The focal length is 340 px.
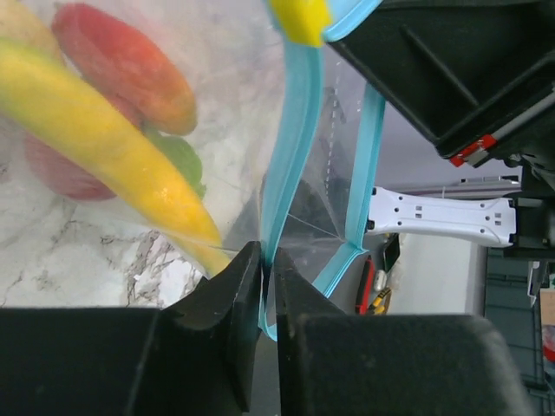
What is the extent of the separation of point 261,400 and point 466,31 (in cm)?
52.1

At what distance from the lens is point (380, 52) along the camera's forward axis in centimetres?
14.1

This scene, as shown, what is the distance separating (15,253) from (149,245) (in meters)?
0.119

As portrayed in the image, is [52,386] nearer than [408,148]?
Yes

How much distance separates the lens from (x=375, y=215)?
1.456 ft

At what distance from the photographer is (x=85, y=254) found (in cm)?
30.4

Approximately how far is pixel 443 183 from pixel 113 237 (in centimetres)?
69.9

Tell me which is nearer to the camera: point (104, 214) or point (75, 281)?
point (75, 281)

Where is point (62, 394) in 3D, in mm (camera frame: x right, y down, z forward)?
(-19, 16, 29)

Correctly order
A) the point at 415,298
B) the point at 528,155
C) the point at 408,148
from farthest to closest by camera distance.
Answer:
the point at 415,298 → the point at 408,148 → the point at 528,155

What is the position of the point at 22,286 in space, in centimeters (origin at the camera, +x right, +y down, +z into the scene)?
(-20.3, 5.9, 26.5)

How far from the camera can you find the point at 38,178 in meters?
0.275

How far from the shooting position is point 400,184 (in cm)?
81.3

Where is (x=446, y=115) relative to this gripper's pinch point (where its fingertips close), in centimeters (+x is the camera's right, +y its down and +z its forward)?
(8.4, -6.4, 0.9)

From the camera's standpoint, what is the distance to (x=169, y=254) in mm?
379

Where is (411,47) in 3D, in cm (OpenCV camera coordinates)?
(5.5, -6.9, 14.0)

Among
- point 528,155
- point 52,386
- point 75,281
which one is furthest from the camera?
point 75,281

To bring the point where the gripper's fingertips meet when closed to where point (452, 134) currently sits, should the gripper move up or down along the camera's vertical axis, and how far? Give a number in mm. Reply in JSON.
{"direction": "up", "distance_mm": 55}

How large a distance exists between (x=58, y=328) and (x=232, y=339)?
43mm

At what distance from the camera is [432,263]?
2.600 meters

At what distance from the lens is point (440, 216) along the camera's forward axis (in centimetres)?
44.8

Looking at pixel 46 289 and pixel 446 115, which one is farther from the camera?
pixel 46 289

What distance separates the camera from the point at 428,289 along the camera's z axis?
8.223 feet

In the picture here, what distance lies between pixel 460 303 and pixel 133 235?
252.2 cm

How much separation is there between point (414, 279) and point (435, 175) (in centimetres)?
205.0

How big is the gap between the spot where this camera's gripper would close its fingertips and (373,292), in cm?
76.2

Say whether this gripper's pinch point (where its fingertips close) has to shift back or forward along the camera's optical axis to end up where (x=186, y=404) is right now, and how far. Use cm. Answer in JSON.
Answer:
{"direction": "back", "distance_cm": 10.0}
